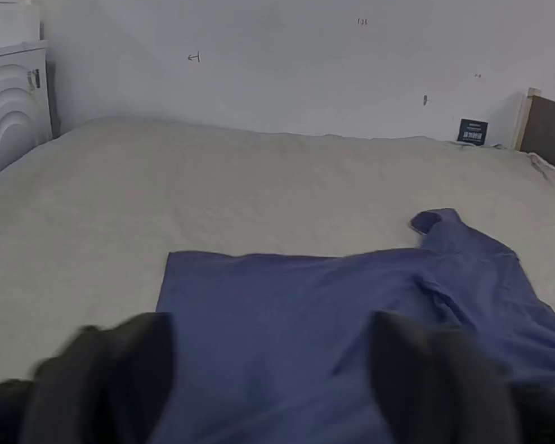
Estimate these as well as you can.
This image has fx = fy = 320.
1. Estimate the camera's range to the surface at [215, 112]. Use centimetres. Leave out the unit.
119.6
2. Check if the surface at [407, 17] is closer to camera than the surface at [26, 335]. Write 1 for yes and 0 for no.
0
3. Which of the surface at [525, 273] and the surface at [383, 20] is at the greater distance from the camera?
surface at [383, 20]
